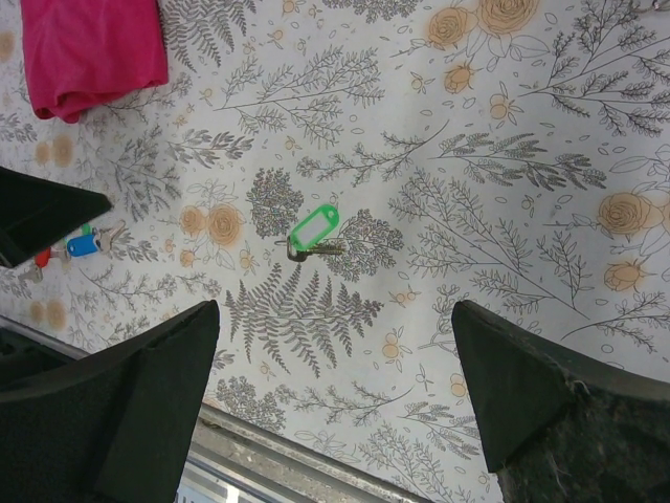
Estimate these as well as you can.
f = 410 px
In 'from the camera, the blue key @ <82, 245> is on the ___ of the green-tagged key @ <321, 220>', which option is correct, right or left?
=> Left
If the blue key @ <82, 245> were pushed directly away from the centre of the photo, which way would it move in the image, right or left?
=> Left
